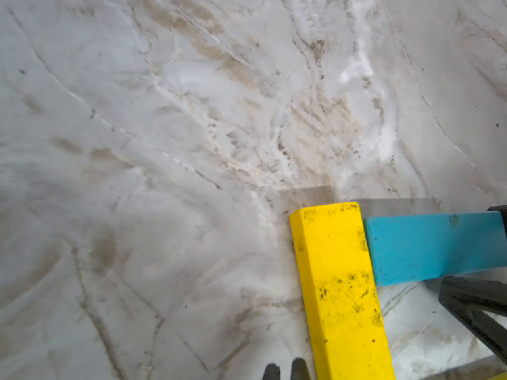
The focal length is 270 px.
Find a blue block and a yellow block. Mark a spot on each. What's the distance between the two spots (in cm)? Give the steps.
Blue block: at (419, 247), depth ≈ 12.8 cm
Yellow block: at (348, 334), depth ≈ 10.9 cm
Gap in the image plane ≈ 5.0 cm
Depth gap = 12.8 - 10.9 = 1.9 cm
Total distance = √(gap in the image plane² + depth gap²) = √(5.0² + 1.9²) = 5.3 cm
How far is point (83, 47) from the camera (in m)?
0.11
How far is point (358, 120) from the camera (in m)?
0.15
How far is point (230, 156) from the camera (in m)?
0.12
